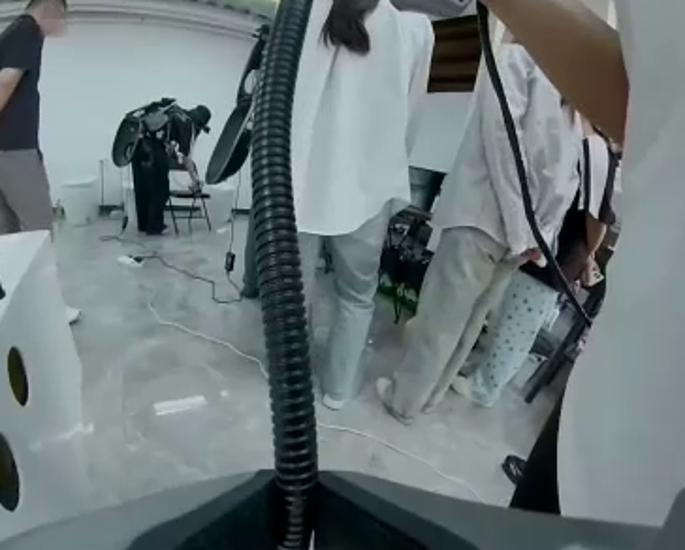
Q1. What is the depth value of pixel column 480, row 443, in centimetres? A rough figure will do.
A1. Approximately 108 cm.

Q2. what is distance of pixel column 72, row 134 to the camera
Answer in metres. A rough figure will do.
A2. Approximately 2.36 m.

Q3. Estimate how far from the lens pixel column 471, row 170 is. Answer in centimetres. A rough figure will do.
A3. Approximately 82 cm.

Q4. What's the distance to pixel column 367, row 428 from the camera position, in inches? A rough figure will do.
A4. Approximately 40 in.

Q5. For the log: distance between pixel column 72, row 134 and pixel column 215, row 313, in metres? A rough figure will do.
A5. Approximately 3.24 m.

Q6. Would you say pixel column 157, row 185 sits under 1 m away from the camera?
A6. No.

